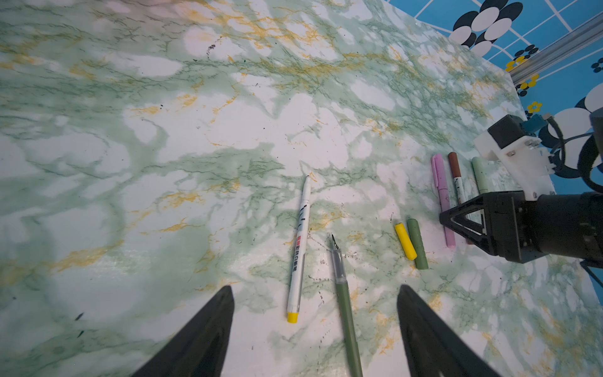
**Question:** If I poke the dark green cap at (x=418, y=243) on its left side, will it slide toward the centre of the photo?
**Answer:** no

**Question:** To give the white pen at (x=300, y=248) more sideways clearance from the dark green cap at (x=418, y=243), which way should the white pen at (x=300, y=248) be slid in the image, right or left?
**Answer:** left

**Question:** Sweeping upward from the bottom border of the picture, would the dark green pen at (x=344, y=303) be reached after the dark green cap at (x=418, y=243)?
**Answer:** no

